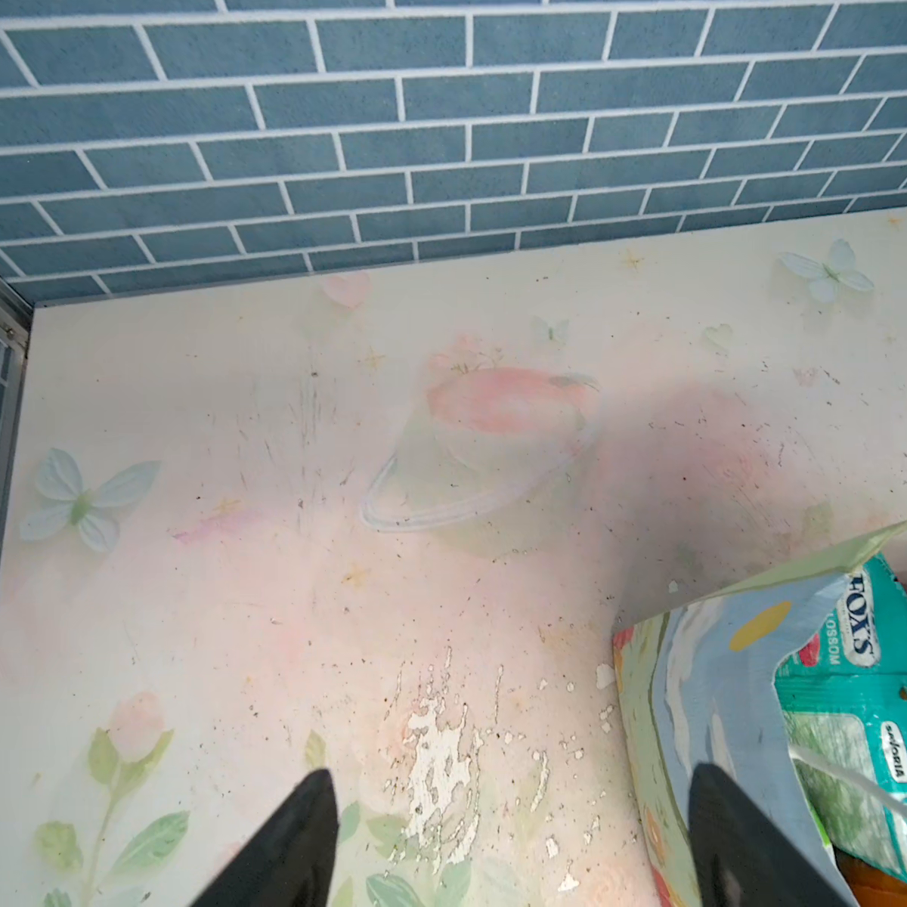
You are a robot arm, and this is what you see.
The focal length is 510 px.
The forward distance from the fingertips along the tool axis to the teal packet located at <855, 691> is 9.9 cm.
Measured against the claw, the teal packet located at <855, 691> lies right.
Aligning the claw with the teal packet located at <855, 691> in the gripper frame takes 15.1 cm to the right and 8.9 cm down.
